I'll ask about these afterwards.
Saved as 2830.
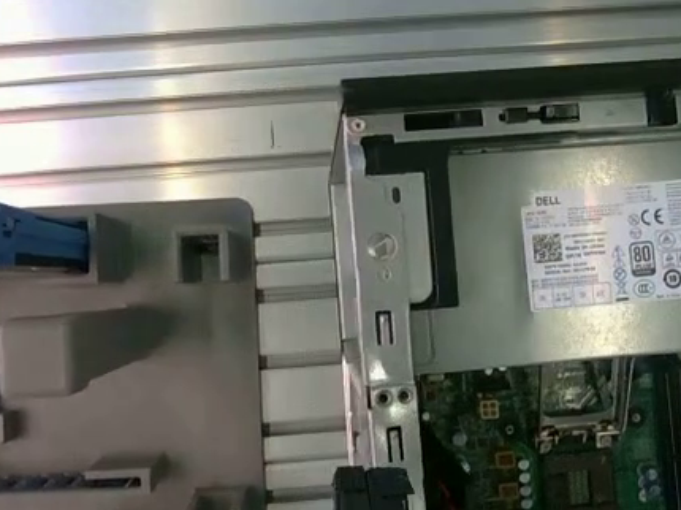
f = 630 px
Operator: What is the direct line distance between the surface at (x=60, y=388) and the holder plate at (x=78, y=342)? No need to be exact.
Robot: 2 centimetres.
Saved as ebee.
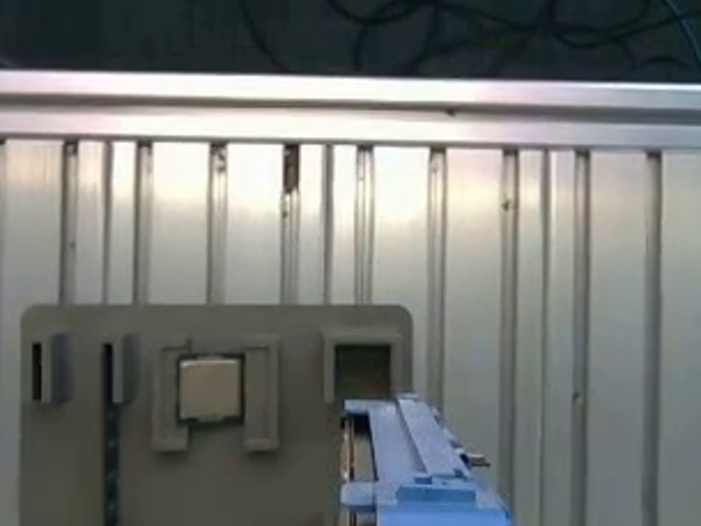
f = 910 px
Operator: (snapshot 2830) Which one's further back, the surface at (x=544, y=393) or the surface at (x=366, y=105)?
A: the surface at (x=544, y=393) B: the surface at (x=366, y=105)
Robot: A
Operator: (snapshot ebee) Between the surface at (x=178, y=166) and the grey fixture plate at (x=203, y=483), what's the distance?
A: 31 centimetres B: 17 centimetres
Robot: B
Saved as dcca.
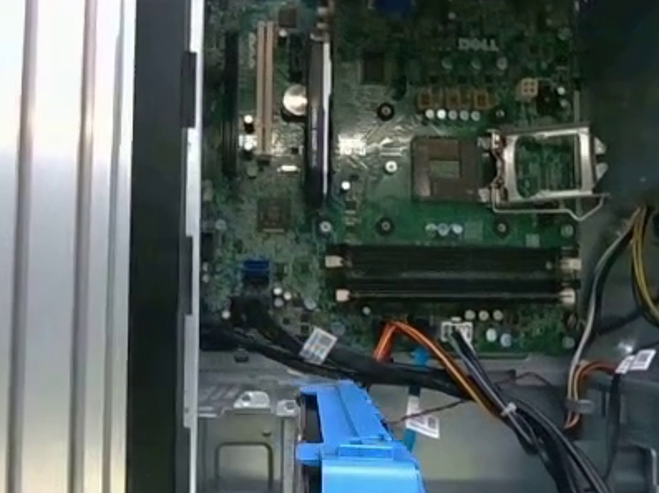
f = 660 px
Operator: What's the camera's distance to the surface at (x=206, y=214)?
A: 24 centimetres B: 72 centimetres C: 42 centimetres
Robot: C
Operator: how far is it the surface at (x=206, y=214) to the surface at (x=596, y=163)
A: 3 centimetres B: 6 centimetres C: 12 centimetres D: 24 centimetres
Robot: D
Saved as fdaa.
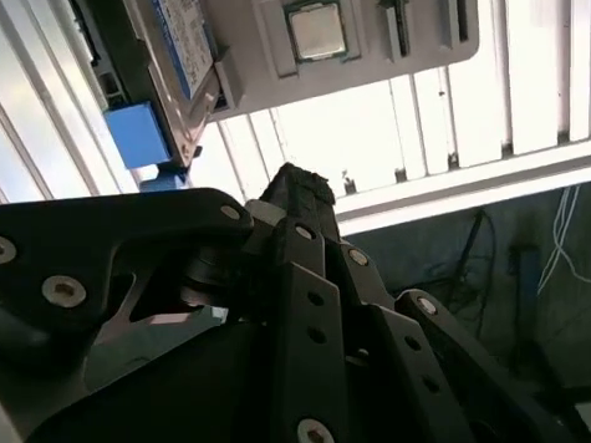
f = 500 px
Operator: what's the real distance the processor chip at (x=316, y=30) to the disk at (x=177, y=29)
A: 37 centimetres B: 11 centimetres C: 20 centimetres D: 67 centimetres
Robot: B
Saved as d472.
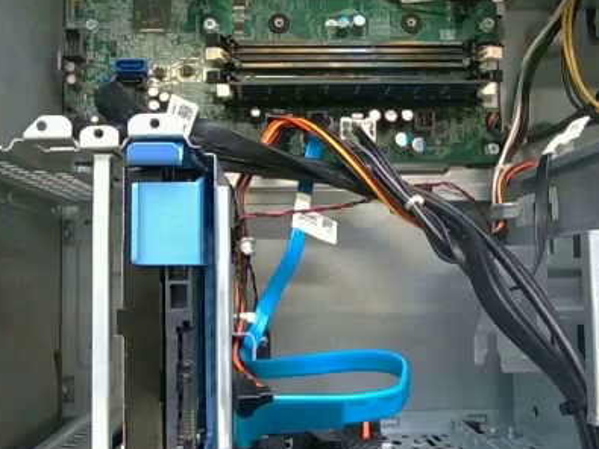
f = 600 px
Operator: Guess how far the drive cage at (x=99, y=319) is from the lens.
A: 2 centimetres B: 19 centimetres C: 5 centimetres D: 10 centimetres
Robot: B
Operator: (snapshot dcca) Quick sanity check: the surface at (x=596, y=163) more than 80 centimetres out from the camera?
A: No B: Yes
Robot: A
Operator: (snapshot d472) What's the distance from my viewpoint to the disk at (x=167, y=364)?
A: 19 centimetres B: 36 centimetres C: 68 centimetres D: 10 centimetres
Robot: A
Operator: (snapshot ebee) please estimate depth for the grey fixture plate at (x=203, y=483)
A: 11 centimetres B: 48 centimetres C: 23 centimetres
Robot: B
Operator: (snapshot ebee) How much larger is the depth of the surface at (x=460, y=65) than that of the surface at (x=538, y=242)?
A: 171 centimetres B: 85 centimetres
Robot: B
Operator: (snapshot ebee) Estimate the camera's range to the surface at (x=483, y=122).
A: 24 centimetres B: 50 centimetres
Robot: B
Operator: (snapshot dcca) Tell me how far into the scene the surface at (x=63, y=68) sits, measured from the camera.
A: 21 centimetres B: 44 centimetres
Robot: B
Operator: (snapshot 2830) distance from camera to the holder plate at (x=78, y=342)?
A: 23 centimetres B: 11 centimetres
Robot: A
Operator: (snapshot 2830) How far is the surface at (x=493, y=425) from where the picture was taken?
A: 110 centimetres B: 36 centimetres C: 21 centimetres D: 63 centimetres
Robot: B
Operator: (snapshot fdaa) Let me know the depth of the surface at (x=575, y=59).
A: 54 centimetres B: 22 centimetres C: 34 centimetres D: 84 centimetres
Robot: C
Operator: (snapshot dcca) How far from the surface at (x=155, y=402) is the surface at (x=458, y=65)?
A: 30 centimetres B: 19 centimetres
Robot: A
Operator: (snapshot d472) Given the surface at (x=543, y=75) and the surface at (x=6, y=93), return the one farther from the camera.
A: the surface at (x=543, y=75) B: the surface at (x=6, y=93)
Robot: A
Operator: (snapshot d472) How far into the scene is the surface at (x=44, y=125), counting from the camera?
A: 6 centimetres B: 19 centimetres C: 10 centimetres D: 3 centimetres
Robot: B
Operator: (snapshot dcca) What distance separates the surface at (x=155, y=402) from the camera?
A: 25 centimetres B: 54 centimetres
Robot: A
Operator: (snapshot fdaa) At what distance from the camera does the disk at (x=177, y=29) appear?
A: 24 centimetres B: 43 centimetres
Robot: A
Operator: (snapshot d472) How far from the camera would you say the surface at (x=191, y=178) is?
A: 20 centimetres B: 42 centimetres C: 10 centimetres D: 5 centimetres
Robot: A
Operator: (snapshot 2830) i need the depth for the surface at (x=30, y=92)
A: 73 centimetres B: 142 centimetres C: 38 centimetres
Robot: C
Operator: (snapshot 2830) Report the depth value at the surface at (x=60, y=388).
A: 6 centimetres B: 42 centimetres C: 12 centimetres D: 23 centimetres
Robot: D
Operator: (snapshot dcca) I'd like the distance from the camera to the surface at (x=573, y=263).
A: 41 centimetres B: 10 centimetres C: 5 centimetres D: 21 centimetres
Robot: A
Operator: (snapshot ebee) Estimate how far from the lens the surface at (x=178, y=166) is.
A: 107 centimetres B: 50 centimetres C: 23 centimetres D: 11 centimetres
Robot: B
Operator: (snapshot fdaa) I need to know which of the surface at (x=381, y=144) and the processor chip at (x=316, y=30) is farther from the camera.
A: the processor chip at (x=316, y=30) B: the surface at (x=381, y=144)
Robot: B
